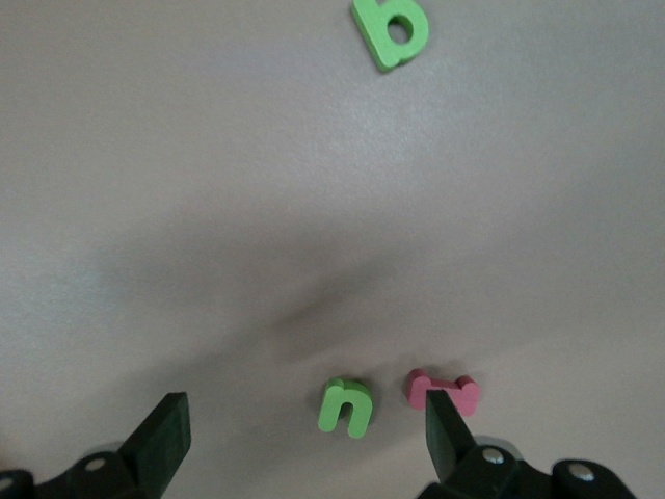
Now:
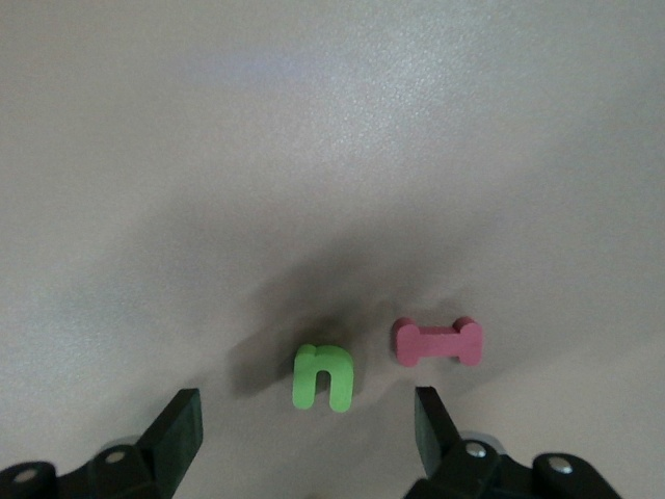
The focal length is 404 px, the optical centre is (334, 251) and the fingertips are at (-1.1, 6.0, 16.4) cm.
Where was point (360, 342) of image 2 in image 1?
[379, 384]
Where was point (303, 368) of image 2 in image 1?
[332, 398]
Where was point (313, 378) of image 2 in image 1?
[338, 408]
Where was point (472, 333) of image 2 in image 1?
[471, 391]
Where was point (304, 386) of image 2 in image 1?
[330, 412]
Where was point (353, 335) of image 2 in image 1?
[375, 377]
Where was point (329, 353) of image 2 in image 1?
[355, 389]
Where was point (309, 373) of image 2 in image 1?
[336, 402]
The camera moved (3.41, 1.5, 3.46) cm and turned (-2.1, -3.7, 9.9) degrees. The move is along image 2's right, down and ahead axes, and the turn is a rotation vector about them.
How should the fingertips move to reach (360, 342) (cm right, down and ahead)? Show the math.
Match in image 1: (379, 384)
Lens distortion: small
With the camera's turn undone = (379, 384) rotated by (2.1, 3.7, -9.9) degrees = (426, 357)
Parallax in x = 426 - 360 = 66 px
Pixels from centre = 426 - 334 = 92 px
Depth = (focal length × move right - pixels from centre × move ahead) / parallax = (404 × 3.41 - 92 × 3.46) / 66 = (1377.64 - 318.32) / 66 = 1059.32 / 66 = 16.1 cm
Right of the camera = (x - centre x) × depth / focal length = (360 - 334) × 16.1 / 404 = 1.0 cm
Down from the camera = (y - centre y) × depth / focal length = (342 - 251) × 16.1 / 404 = 3.6 cm
Offset = (right, down, depth) - fingertips = (1.0, 3.6, 16.1) - (-1.1, 6.0, 16.4) = (2.1, -2.4, -0.3) cm
Between the fingers? no
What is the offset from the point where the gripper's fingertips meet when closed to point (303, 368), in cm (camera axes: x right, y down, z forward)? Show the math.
Match in image 1: (332, 398)
Lens distortion: small
With the camera's turn undone = (332, 398) rotated by (2.1, 3.7, -9.9) degrees = (382, 378)
Parallax in x = 382 - 303 = 79 px
Pixels from centre = 382 - 334 = 48 px
Depth = (focal length × move right - pixels from centre × move ahead) / parallax = (404 × 3.41 - 48 × 3.46) / 79 = (1377.64 - 166.08) / 79 = 1211.56 / 79 = 15.3 cm
Right of the camera = (x - centre x) × depth / focal length = (303 - 334) × 15.3 / 404 = -1.2 cm
Down from the camera = (y - centre y) × depth / focal length = (368 - 251) × 15.3 / 404 = 4.4 cm
Offset = (right, down, depth) - fingertips = (-1.2, 4.4, 15.3) - (-1.1, 6.0, 16.4) = (-0.1, -1.6, -1.1) cm
Between the fingers? maybe
